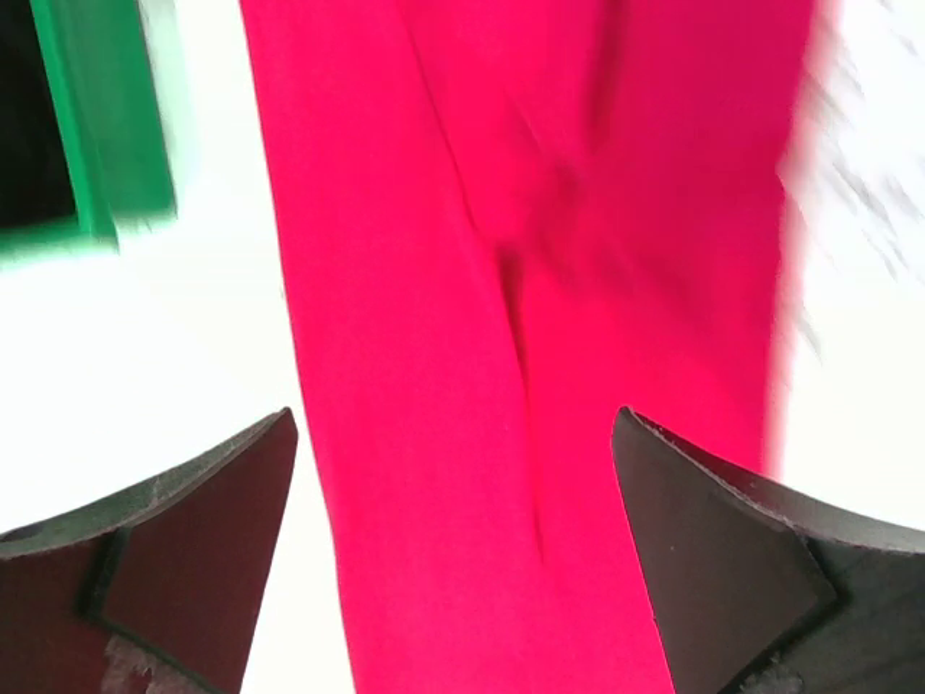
Tell me whether the red cloth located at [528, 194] sits left of the fingers. No
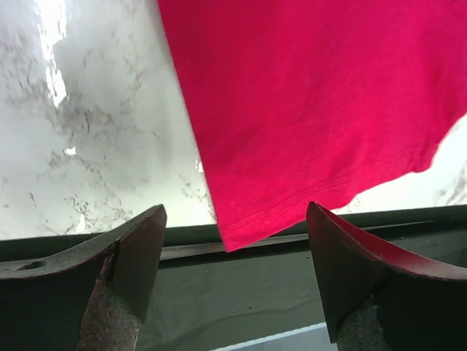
Tell me whether the red cloth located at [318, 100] sits left of the fingers. No
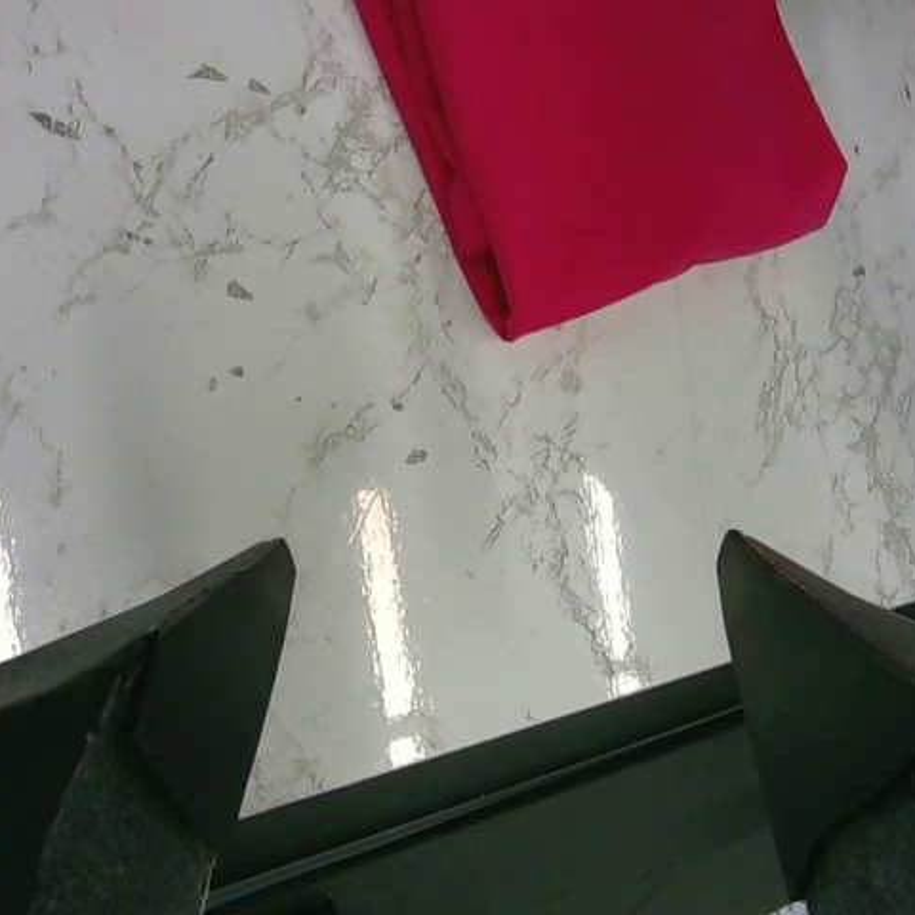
Tell me whether the red cloth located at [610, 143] sits left of the fingers. No
